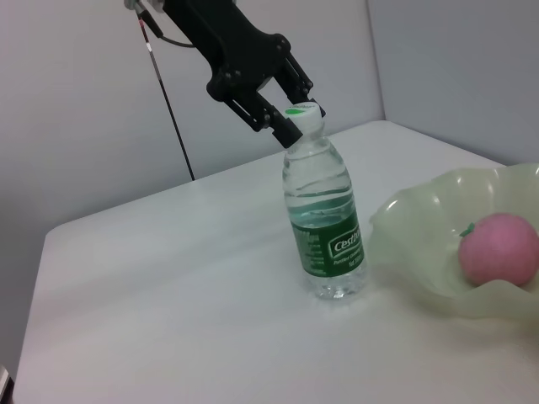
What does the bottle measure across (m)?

0.058 metres.

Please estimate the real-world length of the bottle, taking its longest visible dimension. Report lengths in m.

0.183 metres.

